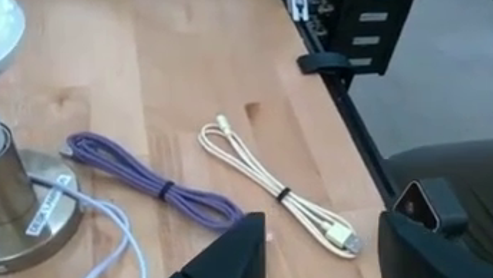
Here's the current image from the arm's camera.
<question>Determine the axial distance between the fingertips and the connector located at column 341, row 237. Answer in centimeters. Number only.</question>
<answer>21.4</answer>
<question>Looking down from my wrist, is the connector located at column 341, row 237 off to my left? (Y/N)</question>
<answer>N</answer>
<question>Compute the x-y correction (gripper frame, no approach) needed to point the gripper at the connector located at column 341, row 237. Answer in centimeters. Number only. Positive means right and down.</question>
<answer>[3.8, 13.1]</answer>
